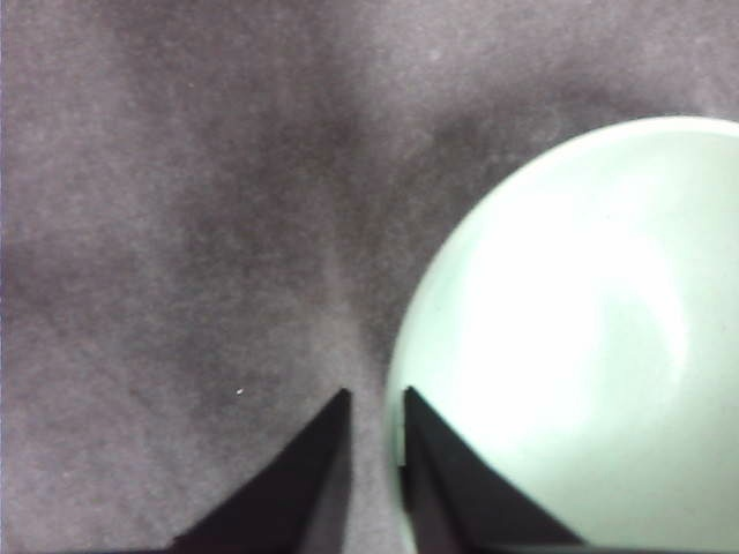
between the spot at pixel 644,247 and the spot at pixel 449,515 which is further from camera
The spot at pixel 644,247.
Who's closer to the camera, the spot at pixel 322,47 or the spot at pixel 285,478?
The spot at pixel 285,478.
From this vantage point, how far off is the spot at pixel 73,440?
About 15.9 centimeters.
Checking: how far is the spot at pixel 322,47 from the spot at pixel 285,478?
About 13.3 centimeters.
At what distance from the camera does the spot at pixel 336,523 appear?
About 9.9 centimeters.
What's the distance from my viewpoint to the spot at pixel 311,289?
About 16.6 centimeters.
